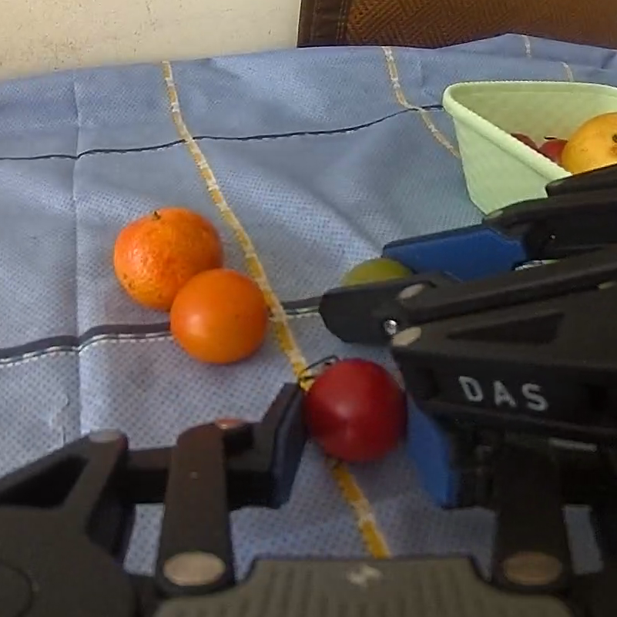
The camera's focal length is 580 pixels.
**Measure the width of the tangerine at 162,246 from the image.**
roughly 1.5 in

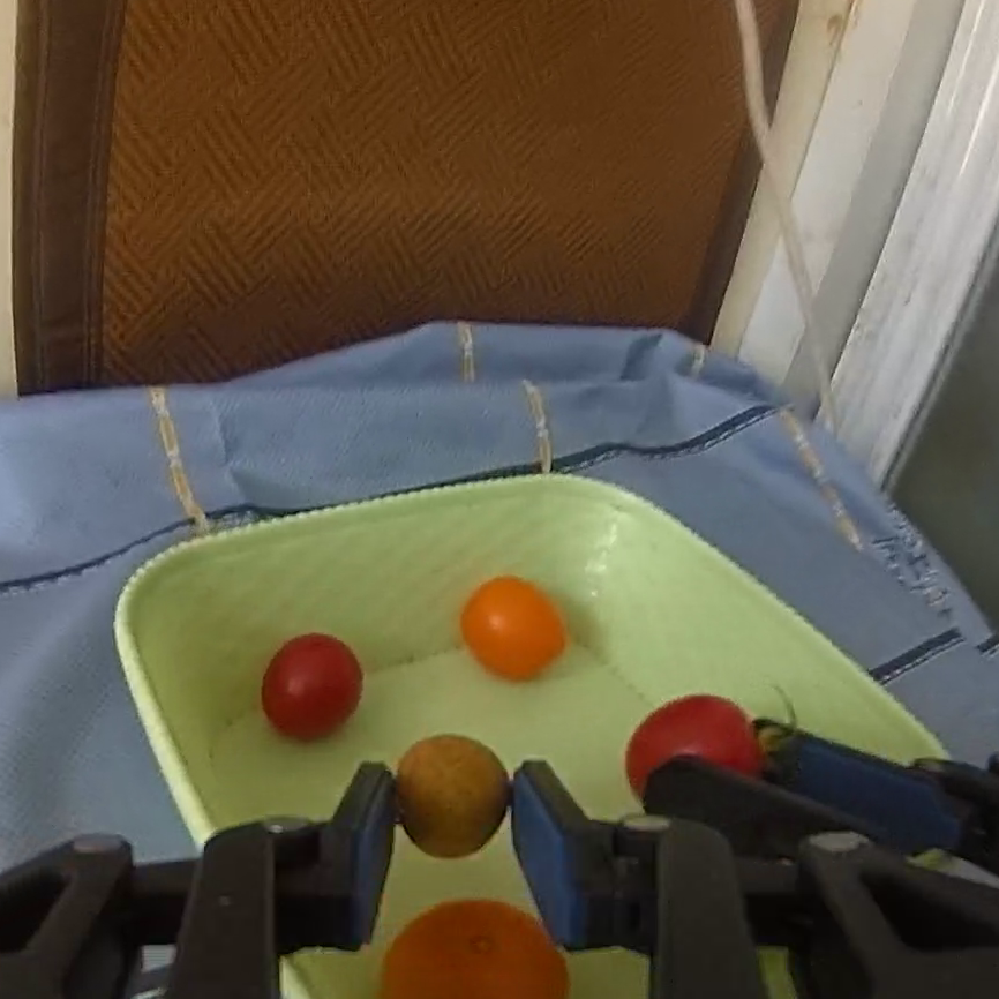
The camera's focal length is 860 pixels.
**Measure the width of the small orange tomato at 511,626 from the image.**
roughly 1.3 in

